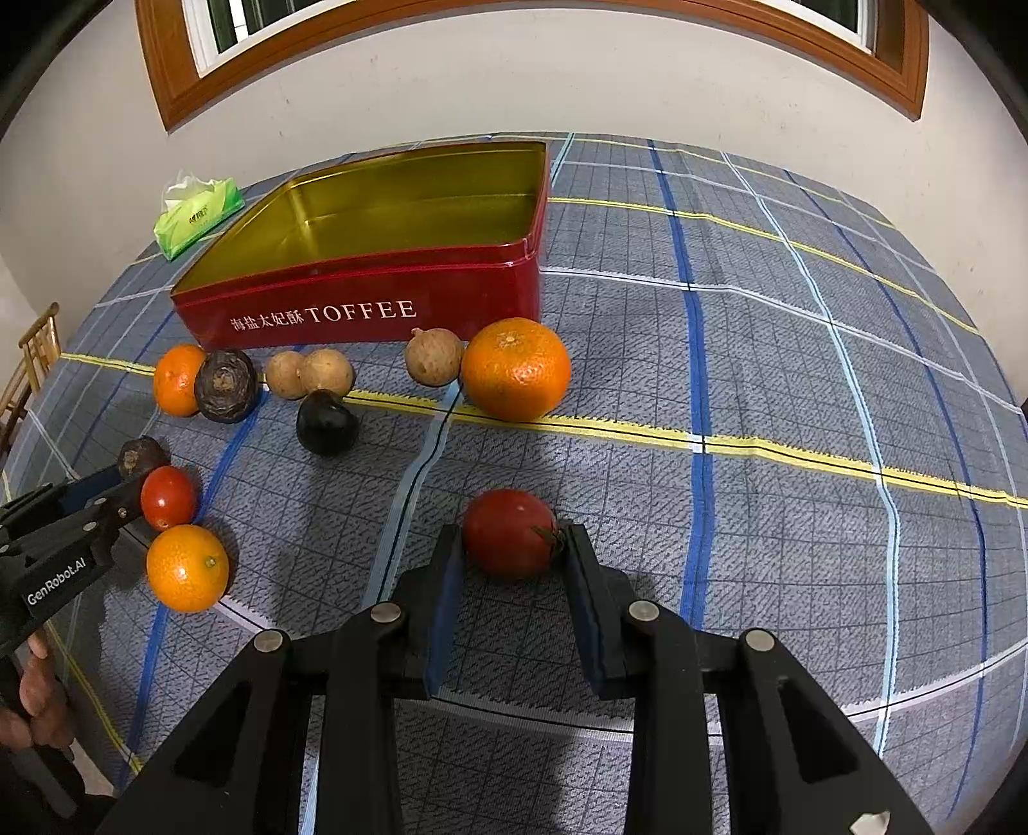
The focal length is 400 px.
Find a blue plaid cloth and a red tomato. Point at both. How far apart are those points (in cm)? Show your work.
Blue plaid cloth: at (770, 358), depth ≈ 16.8 cm
Red tomato: at (511, 532), depth ≈ 10.7 cm
Difference in the image plane ≈ 14.7 cm
Depth difference = 16.8 - 10.7 = 6.1 cm
Total distance = √(difference in the image plane² + depth difference²) = √(14.7² + 6.1²) = 15.9 cm
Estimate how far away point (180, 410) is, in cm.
16.3
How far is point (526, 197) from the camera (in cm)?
27.0
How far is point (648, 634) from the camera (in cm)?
6.8
